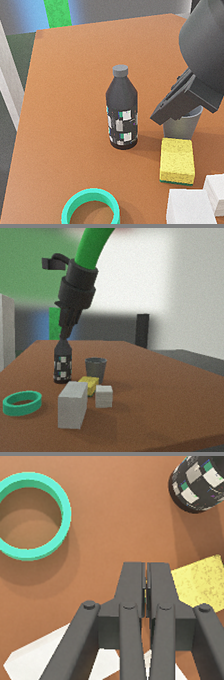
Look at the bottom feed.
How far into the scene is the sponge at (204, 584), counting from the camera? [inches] 13.7 inches, roughly.
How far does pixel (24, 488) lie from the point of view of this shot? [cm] It's roughly 35.4 centimeters from the lens.
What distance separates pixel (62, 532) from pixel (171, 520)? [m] approx 0.135 meters
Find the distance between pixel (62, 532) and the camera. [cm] About 33.3 centimeters from the camera.
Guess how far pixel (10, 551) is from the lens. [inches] It's about 12.6 inches away.
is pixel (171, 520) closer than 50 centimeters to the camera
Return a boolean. True
